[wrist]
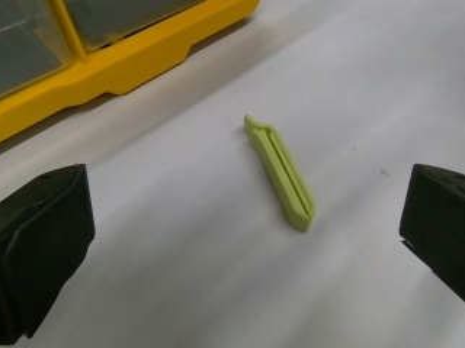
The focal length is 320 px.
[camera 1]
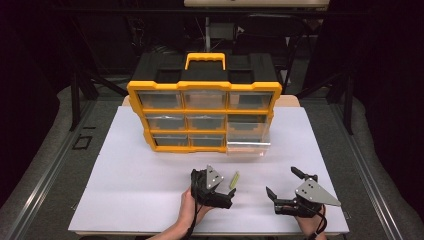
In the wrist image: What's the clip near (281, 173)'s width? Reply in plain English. Looks like 0.013 m.
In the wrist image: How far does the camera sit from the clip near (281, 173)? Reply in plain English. 0.142 m, roughly.
